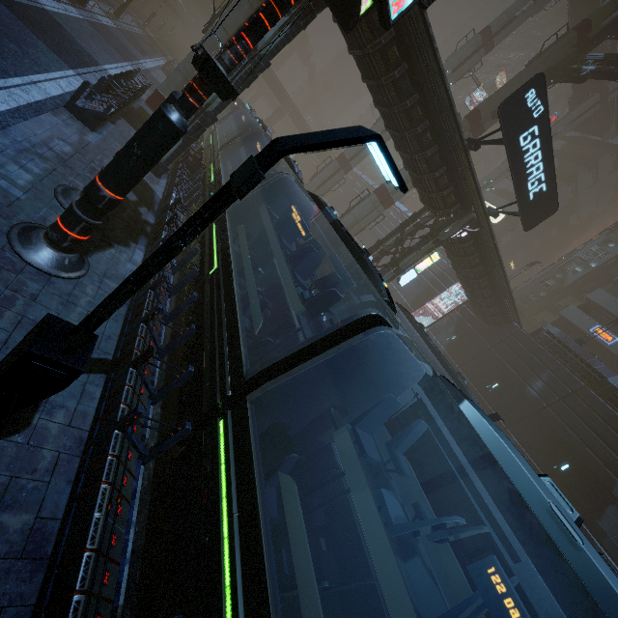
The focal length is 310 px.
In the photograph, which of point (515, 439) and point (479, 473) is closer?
point (479, 473)

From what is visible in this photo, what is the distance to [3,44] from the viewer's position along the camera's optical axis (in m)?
10.1

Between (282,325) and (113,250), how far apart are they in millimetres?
4917

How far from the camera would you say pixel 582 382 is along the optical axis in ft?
72.0

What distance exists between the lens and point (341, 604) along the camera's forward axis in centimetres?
514

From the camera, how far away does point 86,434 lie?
4.90 meters

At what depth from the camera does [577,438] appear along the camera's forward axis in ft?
67.4

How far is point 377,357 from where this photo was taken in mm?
5316

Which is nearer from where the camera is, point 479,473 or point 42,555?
point 42,555

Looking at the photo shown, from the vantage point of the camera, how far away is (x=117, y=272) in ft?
25.6

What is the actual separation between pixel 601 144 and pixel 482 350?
4209 centimetres

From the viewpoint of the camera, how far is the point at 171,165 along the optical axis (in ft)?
53.7

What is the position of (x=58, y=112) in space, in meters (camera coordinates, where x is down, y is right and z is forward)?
(-6.53, -8.33, 10.27)

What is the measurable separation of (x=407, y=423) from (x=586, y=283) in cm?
3815

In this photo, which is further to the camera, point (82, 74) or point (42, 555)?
point (82, 74)

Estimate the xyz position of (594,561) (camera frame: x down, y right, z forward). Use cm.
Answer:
(237, 267, 289)

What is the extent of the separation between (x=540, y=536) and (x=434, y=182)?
22.5m

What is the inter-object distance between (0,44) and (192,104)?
10255 millimetres

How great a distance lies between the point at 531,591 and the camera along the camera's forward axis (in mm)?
3891

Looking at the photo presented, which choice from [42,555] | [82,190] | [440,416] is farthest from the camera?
[440,416]

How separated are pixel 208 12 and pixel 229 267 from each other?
9847cm

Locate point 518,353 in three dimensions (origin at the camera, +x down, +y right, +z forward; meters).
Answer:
(3.68, 17.11, 25.30)

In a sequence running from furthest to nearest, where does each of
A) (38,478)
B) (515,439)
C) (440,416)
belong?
(440,416)
(515,439)
(38,478)
